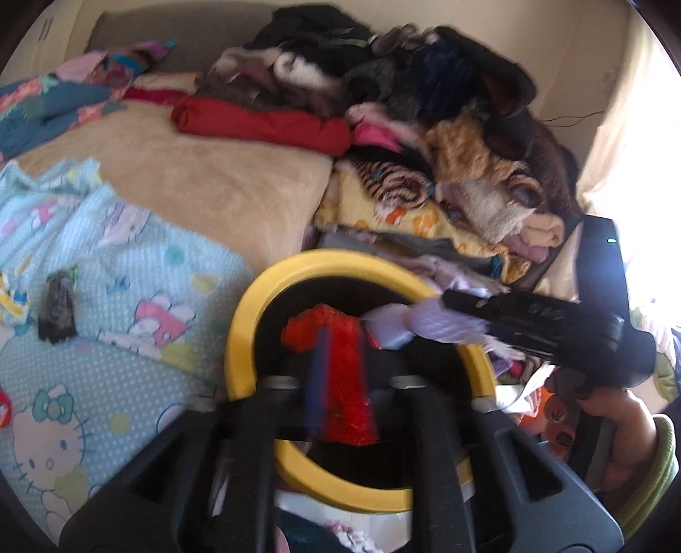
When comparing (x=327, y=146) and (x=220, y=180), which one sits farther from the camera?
(x=327, y=146)

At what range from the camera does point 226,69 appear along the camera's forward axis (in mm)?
566

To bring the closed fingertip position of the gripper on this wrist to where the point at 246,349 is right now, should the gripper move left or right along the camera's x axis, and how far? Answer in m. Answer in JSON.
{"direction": "left", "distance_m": 0.066}

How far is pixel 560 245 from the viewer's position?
68.6cm

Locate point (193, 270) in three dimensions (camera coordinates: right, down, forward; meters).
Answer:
(-0.141, -0.001, 0.225)

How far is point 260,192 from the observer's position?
412 millimetres

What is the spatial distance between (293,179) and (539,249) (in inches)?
32.12

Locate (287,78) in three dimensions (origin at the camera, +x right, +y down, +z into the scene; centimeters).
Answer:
(-16.3, -59.3, 63.4)

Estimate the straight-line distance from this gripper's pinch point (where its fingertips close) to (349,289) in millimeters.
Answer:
184

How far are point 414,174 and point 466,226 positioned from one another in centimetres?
24.3

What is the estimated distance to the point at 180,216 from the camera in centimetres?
29.2

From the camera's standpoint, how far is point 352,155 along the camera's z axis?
78.8cm

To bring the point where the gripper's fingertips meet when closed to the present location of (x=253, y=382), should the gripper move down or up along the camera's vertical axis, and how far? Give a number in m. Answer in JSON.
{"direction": "down", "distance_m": 0.038}

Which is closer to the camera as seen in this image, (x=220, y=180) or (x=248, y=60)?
(x=220, y=180)

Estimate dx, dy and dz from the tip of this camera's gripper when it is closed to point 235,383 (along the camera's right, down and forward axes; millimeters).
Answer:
(-66, 36, 15)

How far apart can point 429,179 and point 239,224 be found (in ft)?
1.95

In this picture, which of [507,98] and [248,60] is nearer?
[507,98]

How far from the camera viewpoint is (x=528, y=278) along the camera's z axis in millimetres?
792

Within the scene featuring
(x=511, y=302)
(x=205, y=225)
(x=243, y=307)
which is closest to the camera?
(x=511, y=302)

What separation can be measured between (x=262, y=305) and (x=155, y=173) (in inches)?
14.07

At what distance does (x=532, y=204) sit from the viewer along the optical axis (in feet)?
2.07

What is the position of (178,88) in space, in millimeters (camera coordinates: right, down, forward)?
(-700, -789, 763)

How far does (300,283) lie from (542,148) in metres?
0.93

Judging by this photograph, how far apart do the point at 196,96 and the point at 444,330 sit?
0.81 metres

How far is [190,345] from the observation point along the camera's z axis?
0.18 meters

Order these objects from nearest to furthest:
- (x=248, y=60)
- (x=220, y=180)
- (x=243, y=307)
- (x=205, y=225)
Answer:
(x=243, y=307) < (x=205, y=225) < (x=220, y=180) < (x=248, y=60)

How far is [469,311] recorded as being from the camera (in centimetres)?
17.7
